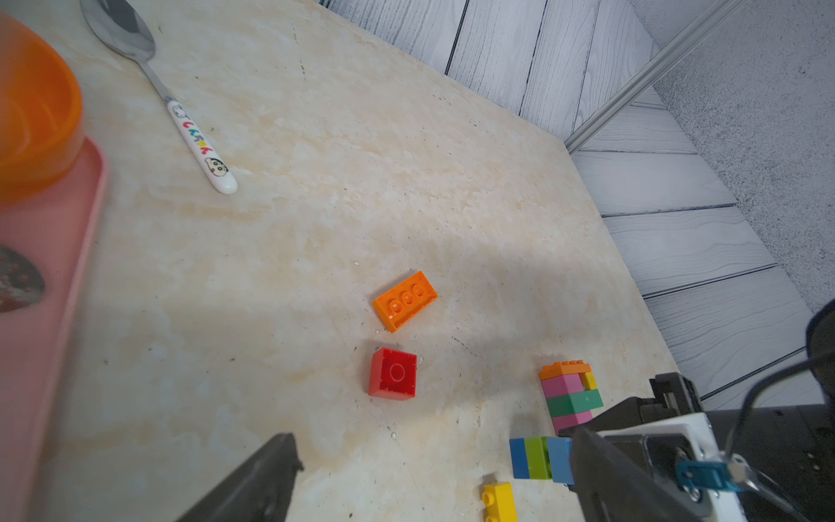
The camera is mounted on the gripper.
The TCP must translate sideways to align with the small red lego brick near (392, 383), by 26 millimetres to the left.
The orange brick near (398, 305) is located 175 millimetres from the end effector's fingertips.
The small red lego brick near (392, 383) is at a depth of 223 millimetres.
